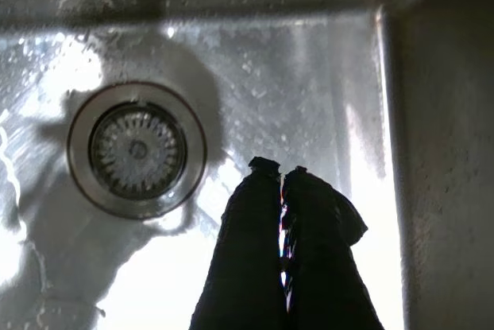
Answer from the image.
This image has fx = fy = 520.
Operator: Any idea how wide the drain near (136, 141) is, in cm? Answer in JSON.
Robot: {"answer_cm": 11.7}
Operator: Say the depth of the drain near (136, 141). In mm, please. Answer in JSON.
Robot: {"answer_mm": 451}
